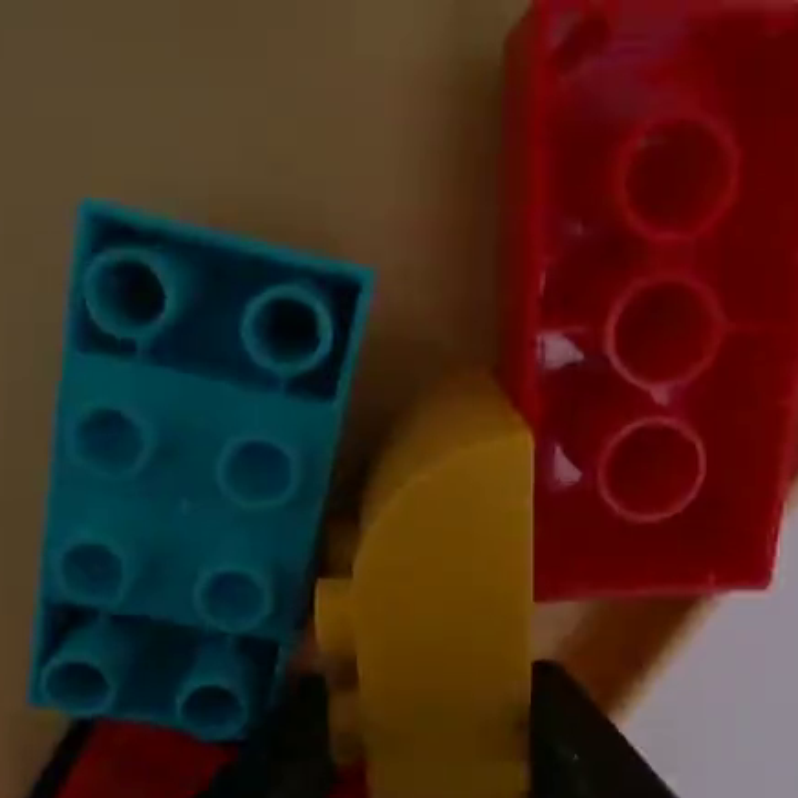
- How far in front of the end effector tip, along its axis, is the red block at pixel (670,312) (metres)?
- 0.009 m
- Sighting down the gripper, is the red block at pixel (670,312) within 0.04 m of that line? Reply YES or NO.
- NO
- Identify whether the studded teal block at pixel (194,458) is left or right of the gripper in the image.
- left
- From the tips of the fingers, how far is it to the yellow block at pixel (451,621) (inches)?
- 0.9 in
